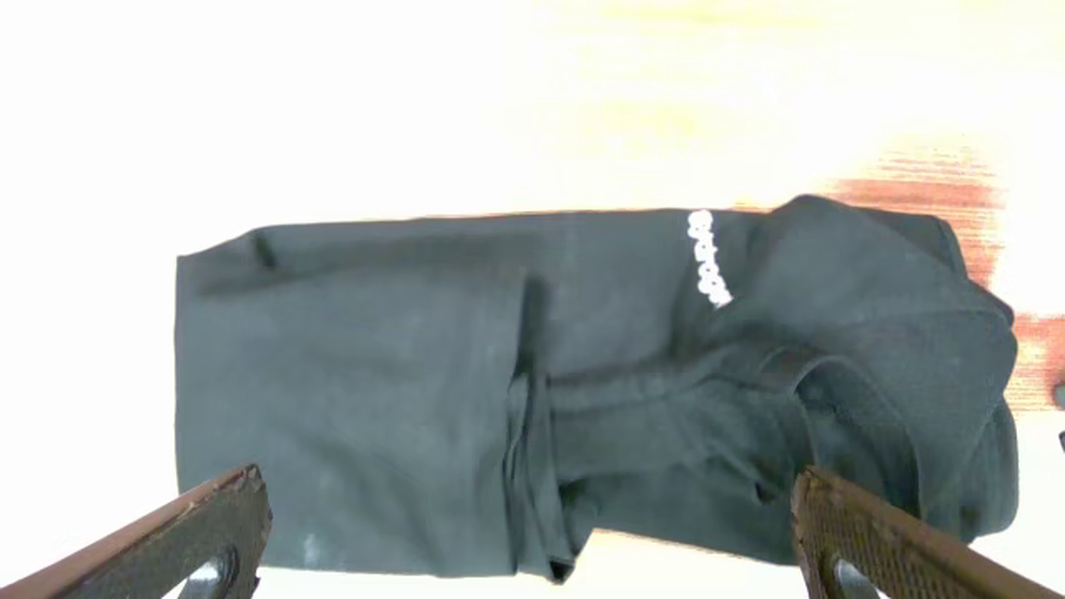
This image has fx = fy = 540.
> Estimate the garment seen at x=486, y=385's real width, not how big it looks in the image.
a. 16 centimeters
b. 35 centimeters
a
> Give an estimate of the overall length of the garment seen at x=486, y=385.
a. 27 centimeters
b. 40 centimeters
b
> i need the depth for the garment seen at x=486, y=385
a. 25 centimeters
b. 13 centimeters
a
